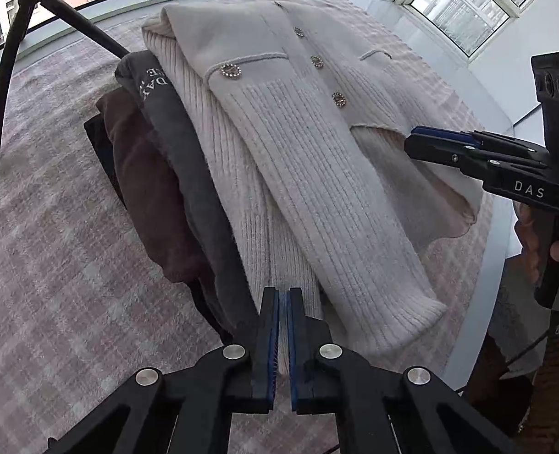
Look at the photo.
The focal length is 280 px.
Query: What is the distance between the camera and the point at [107, 295] (m)?
Result: Approximately 0.189 meters.
Query: From the camera's viewpoint, is the point at [239, 227] closer in than the point at [165, 234]?
Result: yes
Query: What's the straight distance from the point at [165, 234] over to the point at [175, 198] (m)?
Result: Just about 0.020 meters.
Query: Is the point at [360, 190] nearer to the camera than the point at [133, 271], or the other way round?
Result: The point at [360, 190].
Query: how far away is the point at [269, 79] from the point at [360, 190]
Answer in m.
Result: roughly 0.075 meters
Query: Report the depth value at the point at [269, 79]. Answer in m.
Result: Somewhere near 0.134 meters.
